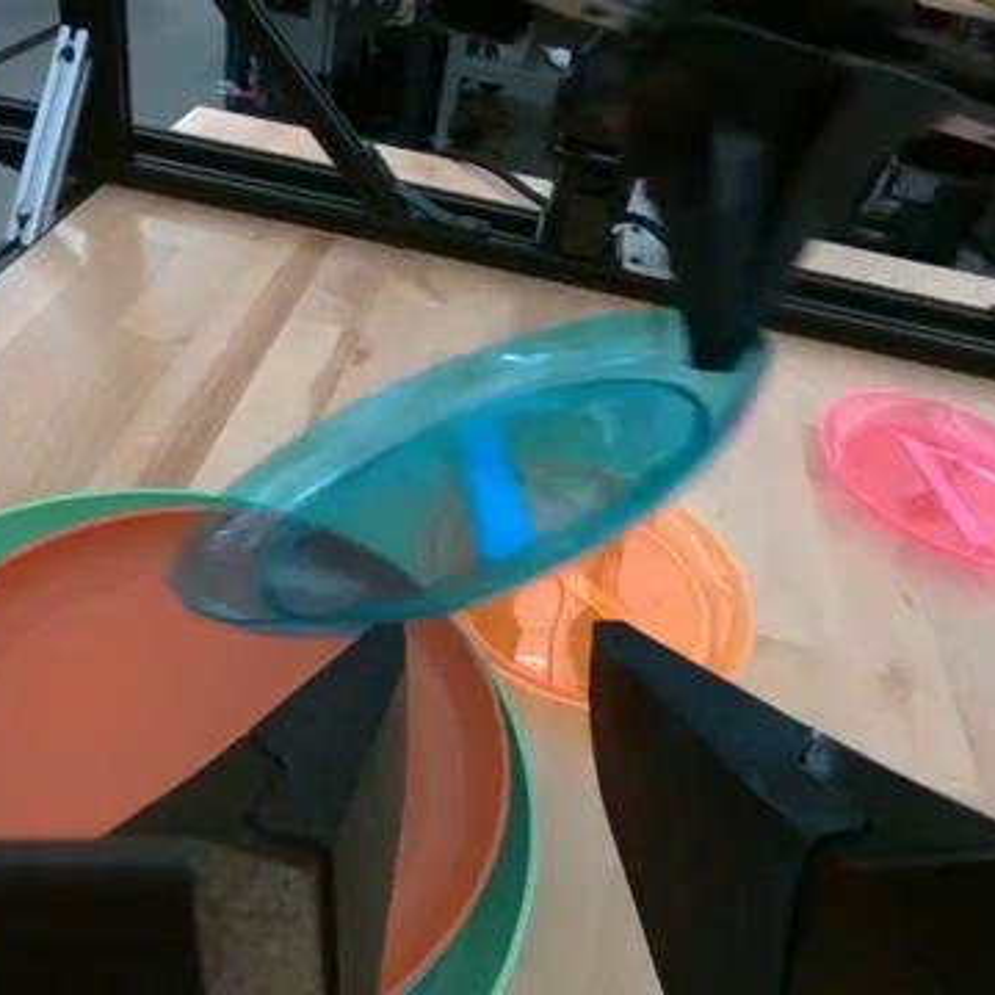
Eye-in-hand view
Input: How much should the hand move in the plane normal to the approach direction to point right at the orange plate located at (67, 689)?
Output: Move the gripper 12.6 cm to the left and 11.0 cm down.
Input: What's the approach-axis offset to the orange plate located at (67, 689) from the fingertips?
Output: About 16.5 cm.
